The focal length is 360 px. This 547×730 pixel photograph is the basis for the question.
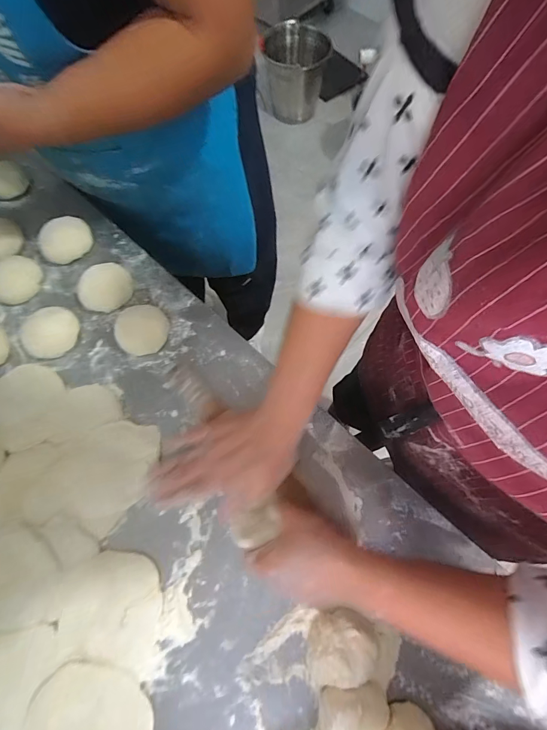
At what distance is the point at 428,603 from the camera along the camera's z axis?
0.241 metres

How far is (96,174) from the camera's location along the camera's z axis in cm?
53.3

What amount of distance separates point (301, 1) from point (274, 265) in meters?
1.862

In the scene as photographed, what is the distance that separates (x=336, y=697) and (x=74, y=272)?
1.878 ft

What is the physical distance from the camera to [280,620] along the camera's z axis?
0.357m

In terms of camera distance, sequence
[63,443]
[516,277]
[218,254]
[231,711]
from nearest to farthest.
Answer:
[516,277] → [231,711] → [63,443] → [218,254]

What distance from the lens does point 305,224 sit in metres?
1.633

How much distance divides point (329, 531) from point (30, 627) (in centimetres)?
30.8

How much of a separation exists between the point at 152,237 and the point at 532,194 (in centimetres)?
67.1

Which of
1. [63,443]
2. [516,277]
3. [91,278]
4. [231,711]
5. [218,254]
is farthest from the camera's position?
[218,254]

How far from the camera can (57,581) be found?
35.9 cm

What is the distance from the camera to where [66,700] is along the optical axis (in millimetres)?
336

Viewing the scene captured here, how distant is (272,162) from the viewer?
5.278 feet

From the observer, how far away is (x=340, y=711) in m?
0.305

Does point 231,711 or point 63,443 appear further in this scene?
point 63,443

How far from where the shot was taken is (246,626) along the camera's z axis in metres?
0.356

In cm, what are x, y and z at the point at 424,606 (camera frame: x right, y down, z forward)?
(10.1, 16.2, 24.1)

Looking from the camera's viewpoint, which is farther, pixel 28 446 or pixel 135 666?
pixel 28 446

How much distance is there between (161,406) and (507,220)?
39.0 centimetres

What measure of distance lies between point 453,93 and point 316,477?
0.359m

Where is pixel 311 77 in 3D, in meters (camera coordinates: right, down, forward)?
(0.174, -1.317, 1.636)

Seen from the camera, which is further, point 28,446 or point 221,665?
point 28,446

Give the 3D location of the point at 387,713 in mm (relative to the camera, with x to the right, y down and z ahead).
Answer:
(100, 306, 314)
